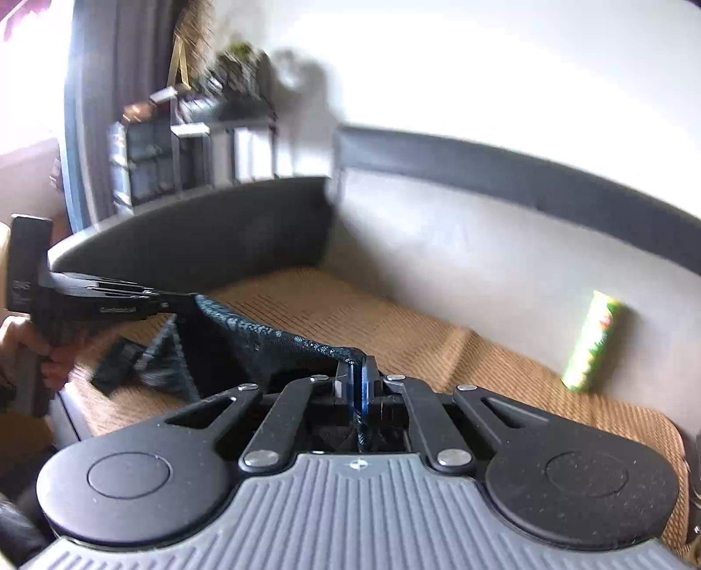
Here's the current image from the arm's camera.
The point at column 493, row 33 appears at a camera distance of 562 millimetres.
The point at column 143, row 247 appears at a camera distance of 620 millimetres.
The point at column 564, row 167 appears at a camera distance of 588 millimetres.
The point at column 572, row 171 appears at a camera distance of 578 millimetres.
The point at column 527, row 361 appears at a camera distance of 682 millimetres.
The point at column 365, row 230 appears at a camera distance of 946 millimetres.
